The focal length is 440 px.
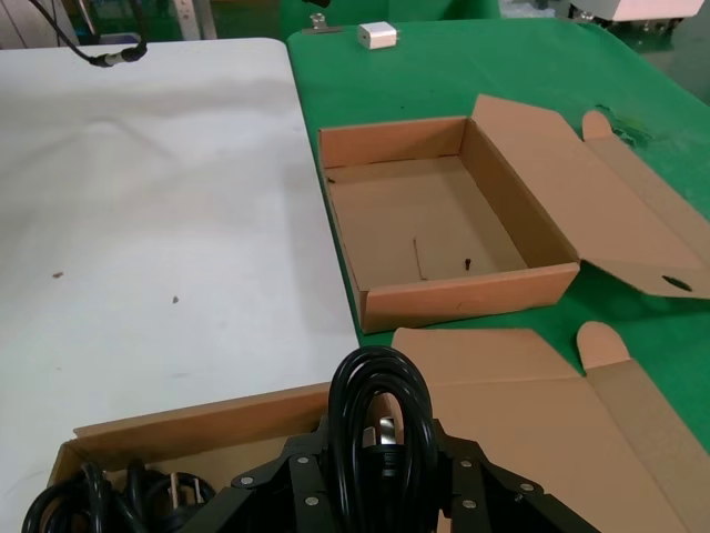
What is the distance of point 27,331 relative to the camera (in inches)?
13.75

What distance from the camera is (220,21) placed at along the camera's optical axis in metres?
2.416

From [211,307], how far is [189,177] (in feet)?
0.645

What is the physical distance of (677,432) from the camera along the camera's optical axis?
314 mm

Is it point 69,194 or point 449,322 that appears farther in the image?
point 69,194

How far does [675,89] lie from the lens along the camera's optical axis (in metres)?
0.675

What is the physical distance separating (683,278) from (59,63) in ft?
2.903

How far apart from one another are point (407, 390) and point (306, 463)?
42mm

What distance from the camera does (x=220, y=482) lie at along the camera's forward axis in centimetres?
27.2

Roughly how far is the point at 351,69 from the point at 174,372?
22.06 inches

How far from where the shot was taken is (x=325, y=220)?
0.457 m

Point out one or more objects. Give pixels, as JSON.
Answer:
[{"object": "cord", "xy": [377, 428]}]

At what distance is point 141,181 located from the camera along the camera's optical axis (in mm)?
488

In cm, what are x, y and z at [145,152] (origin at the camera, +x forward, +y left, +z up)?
(52.7, 25.8, 14.2)

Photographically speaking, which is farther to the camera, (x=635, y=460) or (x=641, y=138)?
(x=641, y=138)

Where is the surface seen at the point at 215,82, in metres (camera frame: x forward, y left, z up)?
(0.659, 0.216, 0.285)

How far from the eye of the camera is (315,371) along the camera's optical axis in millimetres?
338

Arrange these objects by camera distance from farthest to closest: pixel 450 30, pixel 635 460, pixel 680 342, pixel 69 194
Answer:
pixel 450 30, pixel 69 194, pixel 680 342, pixel 635 460
